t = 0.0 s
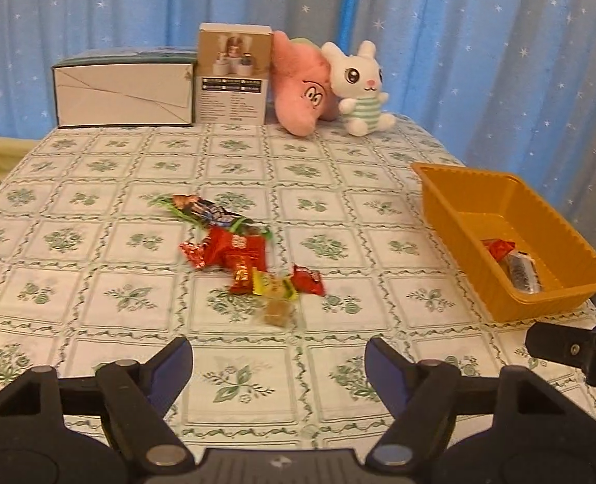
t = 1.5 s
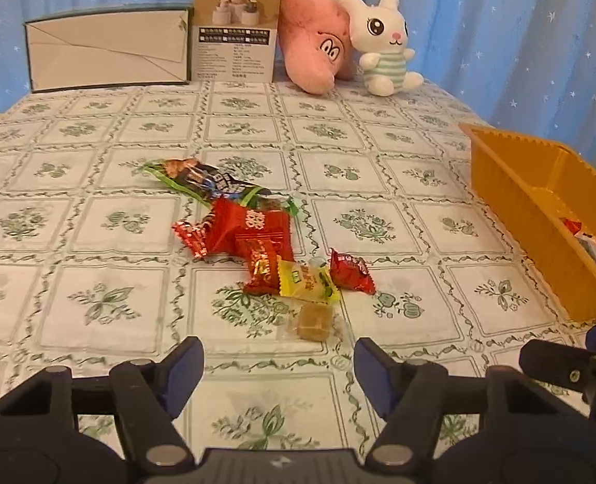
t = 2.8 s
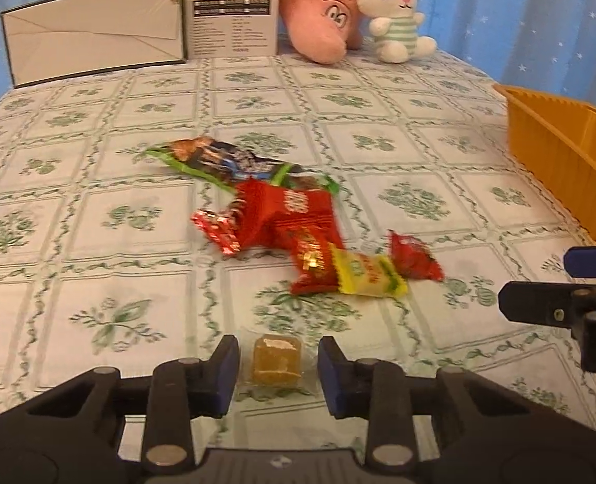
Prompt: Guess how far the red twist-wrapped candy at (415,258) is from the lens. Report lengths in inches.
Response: 8.3

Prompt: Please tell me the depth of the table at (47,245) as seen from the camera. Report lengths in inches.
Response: 8.5

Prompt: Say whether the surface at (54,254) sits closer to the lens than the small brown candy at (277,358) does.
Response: No

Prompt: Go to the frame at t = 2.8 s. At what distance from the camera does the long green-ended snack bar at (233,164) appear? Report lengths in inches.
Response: 10.4

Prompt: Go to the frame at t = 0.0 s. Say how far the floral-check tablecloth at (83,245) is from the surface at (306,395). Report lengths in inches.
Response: 11.3

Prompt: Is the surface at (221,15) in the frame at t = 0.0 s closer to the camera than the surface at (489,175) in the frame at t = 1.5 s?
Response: No

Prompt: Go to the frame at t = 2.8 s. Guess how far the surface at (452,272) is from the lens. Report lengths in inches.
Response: 8.9

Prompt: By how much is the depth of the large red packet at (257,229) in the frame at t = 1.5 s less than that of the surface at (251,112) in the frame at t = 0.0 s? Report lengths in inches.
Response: 16.9

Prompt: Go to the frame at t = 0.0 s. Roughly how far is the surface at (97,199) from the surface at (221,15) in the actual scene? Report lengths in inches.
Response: 25.6

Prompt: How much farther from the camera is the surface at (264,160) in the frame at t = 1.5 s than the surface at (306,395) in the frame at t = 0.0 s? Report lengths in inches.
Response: 4.2

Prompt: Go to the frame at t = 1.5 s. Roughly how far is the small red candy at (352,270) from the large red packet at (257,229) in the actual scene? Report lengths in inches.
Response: 2.8

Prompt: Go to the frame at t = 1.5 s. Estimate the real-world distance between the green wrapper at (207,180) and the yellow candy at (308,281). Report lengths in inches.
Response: 5.2

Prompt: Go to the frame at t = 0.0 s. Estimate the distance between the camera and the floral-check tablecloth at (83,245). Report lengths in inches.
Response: 15.0

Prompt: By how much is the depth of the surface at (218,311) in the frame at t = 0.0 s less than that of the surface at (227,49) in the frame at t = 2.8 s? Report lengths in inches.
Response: 6.5

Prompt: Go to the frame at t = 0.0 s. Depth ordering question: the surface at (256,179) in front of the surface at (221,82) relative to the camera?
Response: Yes

